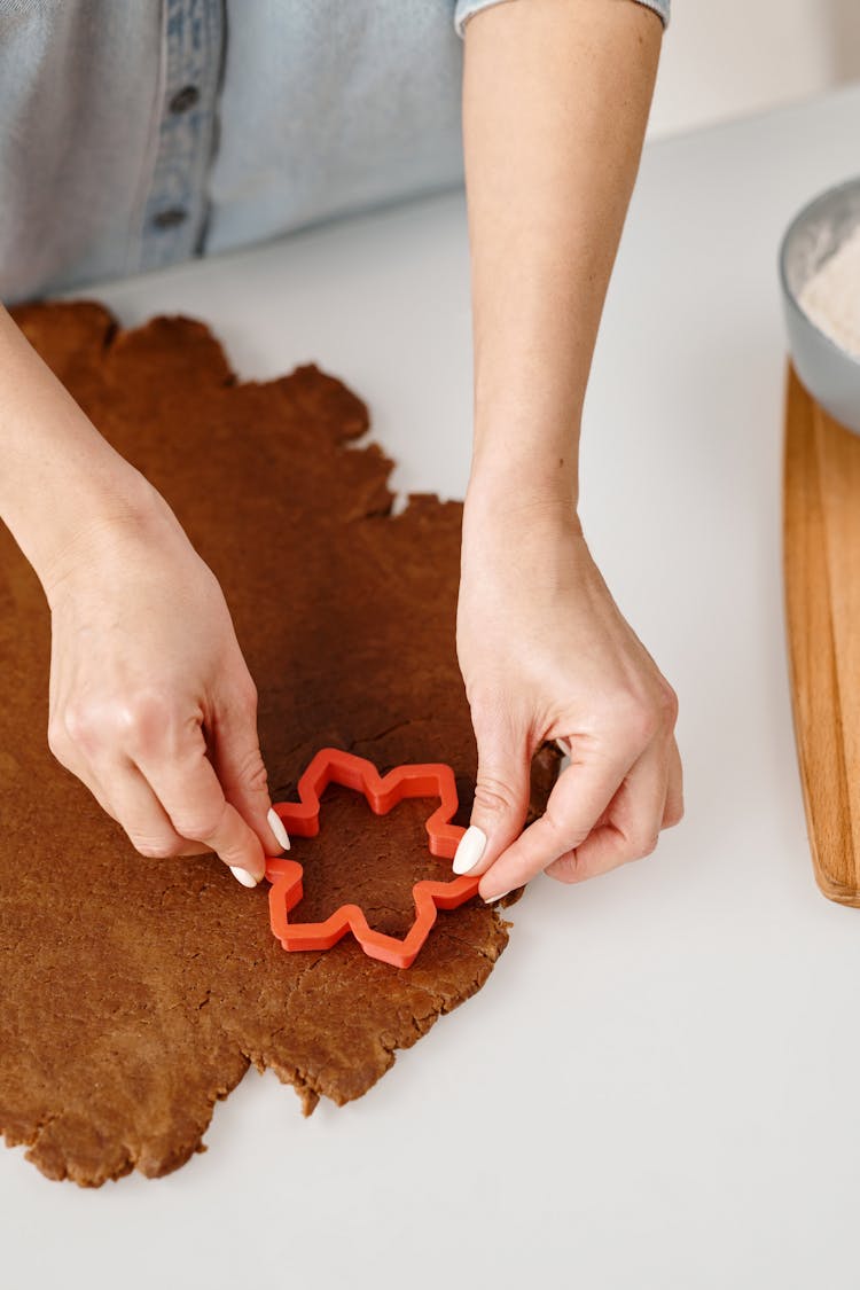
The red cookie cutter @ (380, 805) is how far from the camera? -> The z-distance from the camera to the red cookie cutter @ (380, 805) is 74.1 centimeters.
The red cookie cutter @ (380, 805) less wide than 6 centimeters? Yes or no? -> No
